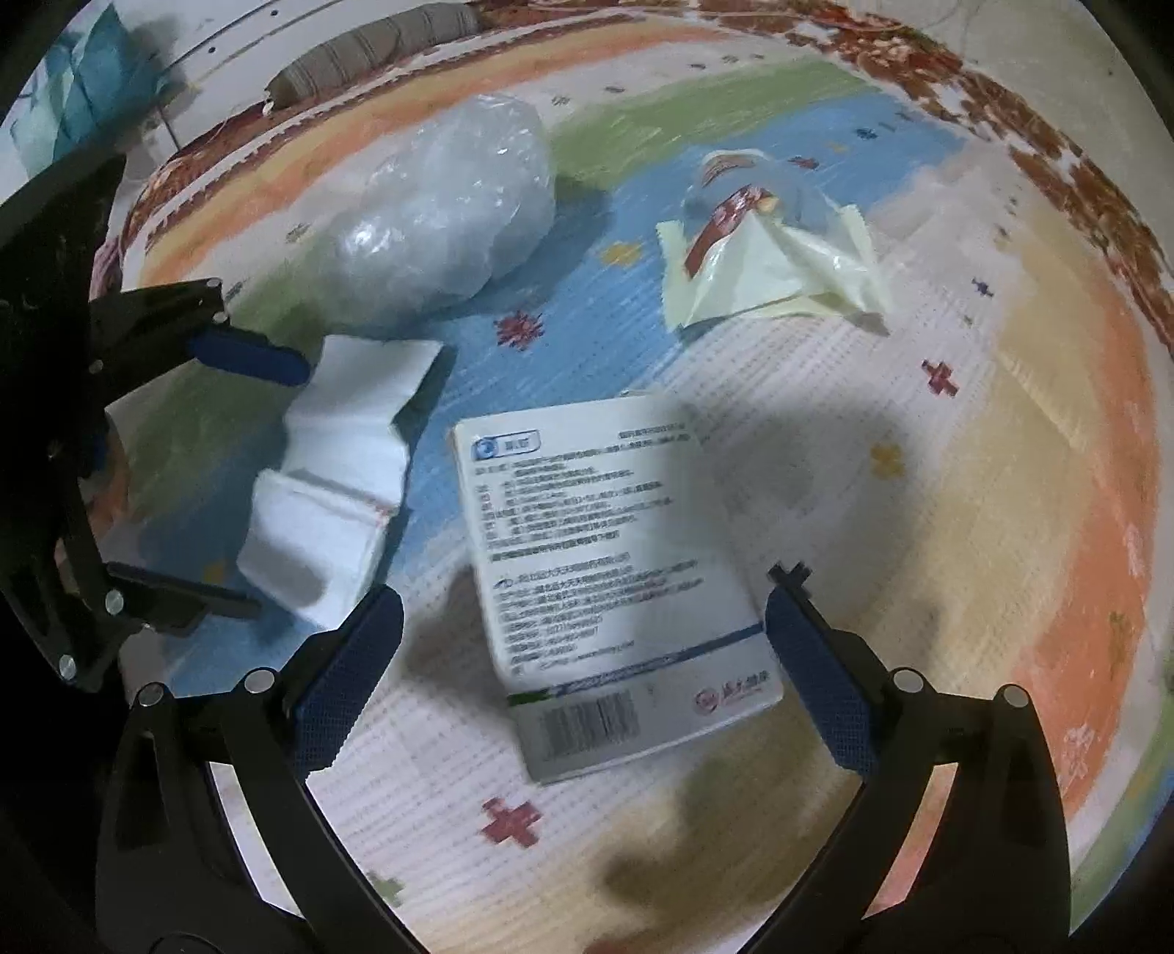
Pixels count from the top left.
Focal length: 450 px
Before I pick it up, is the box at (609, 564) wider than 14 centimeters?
No.

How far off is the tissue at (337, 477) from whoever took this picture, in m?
0.15 meters.

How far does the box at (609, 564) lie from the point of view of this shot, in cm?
11 centimeters.

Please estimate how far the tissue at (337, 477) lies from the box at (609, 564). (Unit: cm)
10 centimeters.

